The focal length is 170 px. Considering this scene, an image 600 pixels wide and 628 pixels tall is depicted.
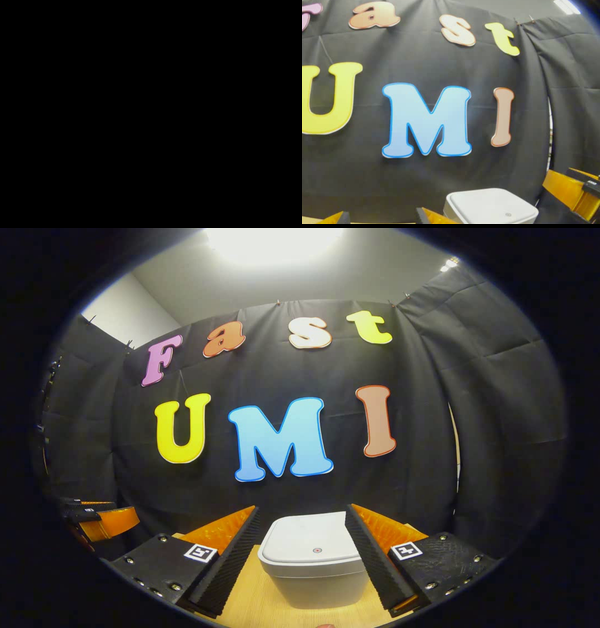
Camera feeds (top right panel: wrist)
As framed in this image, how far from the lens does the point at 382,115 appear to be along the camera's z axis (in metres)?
0.599

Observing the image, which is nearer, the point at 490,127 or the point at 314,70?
the point at 314,70

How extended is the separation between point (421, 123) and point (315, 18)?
2.520 feet

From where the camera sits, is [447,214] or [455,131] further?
[455,131]

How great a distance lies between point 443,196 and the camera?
26.32 inches

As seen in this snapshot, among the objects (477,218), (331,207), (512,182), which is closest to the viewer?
(477,218)

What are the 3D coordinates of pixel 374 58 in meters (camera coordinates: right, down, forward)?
(-0.285, -0.258, 0.612)

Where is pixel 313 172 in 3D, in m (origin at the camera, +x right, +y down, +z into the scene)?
(-0.508, 0.260, 0.450)

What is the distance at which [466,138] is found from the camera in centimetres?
70.0

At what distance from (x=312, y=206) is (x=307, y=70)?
26.58 inches

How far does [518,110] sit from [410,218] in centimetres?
75.7

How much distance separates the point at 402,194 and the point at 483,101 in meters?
0.562

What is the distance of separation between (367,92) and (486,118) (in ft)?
1.663

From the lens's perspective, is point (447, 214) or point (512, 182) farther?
point (512, 182)

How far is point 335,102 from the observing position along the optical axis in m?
0.525

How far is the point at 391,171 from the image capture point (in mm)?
588

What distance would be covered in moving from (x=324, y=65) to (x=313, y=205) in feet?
2.271

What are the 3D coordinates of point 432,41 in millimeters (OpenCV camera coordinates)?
(-52, -360, 720)

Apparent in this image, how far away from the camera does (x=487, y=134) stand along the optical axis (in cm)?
73.1

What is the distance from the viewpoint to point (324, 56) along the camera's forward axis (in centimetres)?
52.9

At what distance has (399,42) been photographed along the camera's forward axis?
663mm

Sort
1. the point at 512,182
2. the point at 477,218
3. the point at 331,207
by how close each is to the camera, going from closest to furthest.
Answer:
the point at 477,218
the point at 331,207
the point at 512,182

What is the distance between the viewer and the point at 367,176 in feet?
1.787
